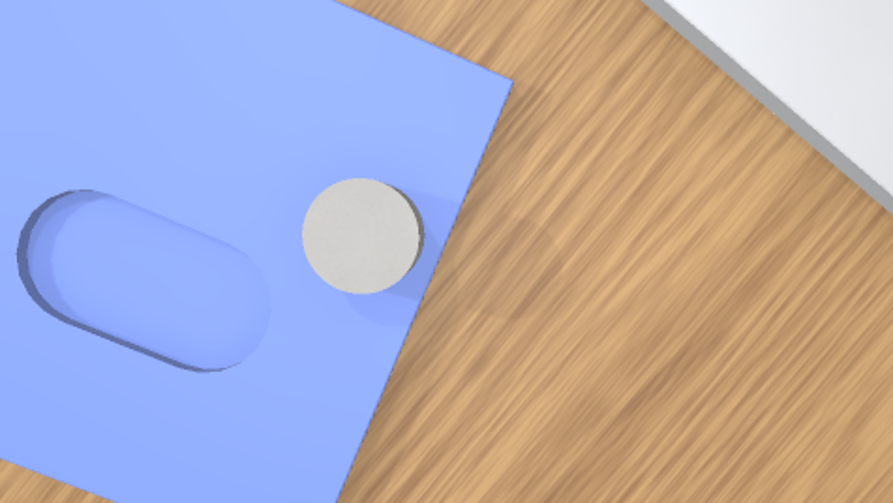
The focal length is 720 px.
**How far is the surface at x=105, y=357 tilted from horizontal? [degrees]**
0°

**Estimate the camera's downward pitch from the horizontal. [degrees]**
86°

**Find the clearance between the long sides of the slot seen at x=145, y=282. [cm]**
4 cm

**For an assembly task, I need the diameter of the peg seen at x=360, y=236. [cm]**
3 cm

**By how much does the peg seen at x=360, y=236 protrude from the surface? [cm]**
2 cm

